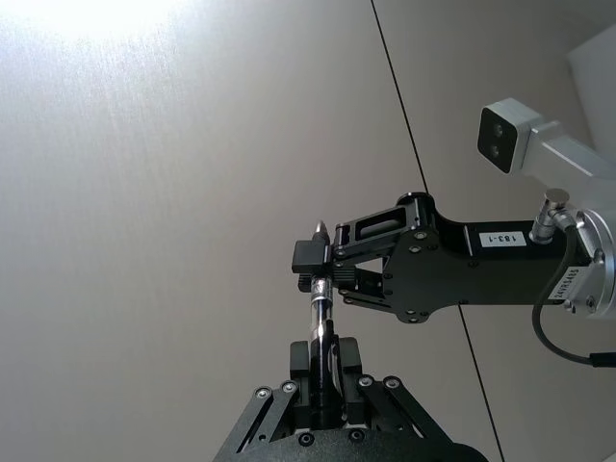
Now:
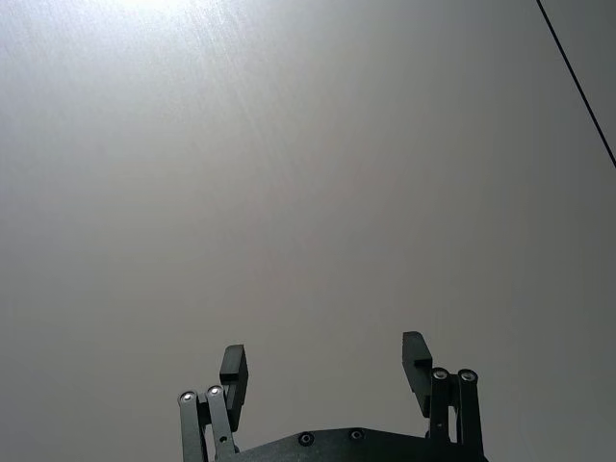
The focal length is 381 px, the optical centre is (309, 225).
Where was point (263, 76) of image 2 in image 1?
[136, 79]
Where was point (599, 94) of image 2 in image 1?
[432, 173]
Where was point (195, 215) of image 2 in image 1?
[19, 200]
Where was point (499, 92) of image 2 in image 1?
[356, 151]
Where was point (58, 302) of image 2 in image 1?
out of view
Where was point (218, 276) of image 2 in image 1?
[30, 273]
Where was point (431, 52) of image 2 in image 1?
[304, 102]
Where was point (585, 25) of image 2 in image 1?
[428, 116]
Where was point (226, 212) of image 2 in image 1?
[59, 204]
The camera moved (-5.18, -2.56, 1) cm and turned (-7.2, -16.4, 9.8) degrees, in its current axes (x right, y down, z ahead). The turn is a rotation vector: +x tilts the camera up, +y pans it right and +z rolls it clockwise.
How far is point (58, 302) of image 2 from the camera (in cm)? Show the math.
Match in image 1: out of view, so can't triangulate
Estimated depth ≈ 43.8 cm
